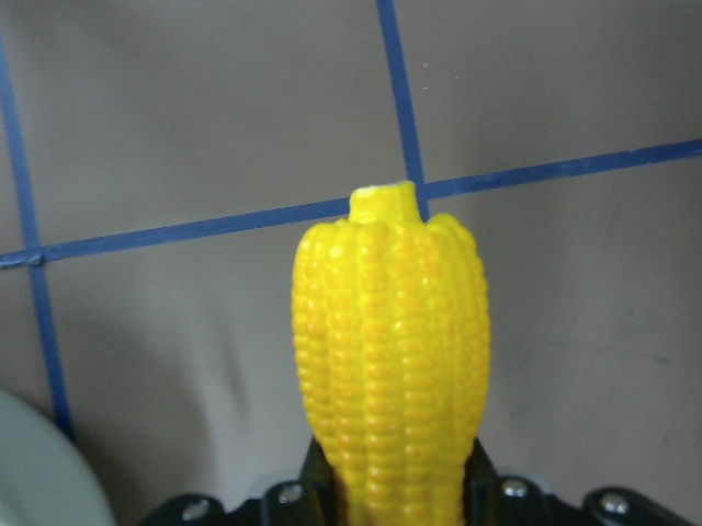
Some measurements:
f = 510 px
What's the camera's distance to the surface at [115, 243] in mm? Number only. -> 313
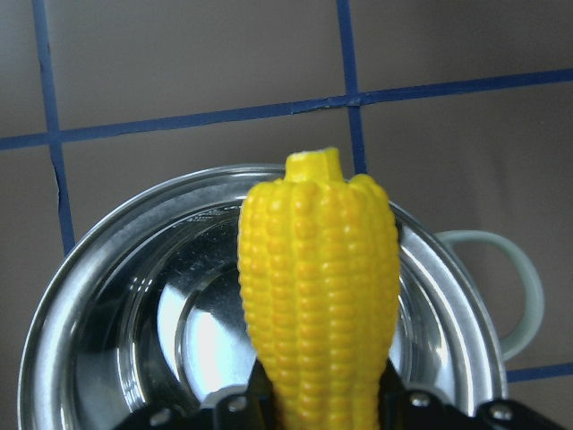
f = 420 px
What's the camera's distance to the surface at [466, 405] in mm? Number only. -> 209
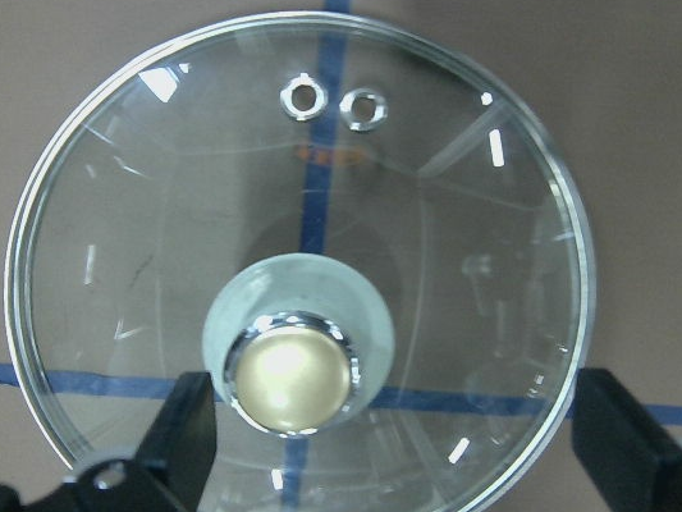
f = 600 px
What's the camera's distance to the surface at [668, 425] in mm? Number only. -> 261
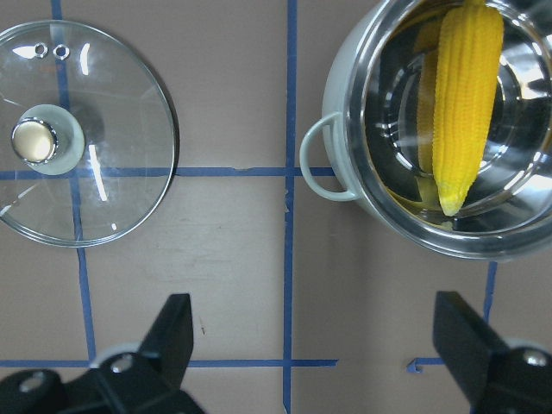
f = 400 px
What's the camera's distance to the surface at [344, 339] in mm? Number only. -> 486
